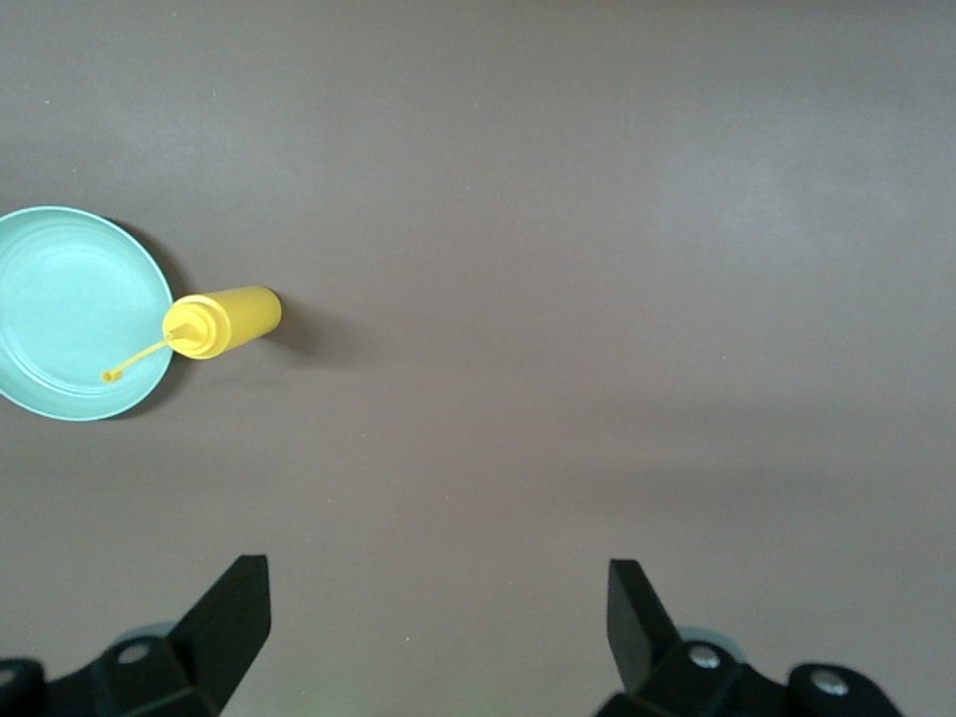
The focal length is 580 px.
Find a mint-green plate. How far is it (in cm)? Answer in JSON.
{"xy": [84, 295], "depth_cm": 54.3}
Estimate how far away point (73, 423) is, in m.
0.571
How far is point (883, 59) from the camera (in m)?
0.528
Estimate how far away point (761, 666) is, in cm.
64.4
